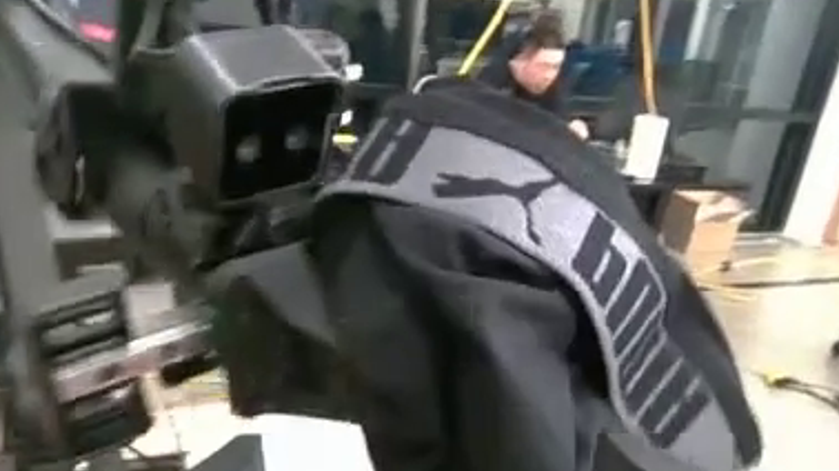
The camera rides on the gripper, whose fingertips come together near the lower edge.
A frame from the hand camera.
Q1. The black garment at (493,381), relative to the gripper: left side or right side?
A1. right

Q2. What's the along-axis gap between the gripper tips and the black garment at (493,381), in centimeters? Just the number.
A2. 6.4

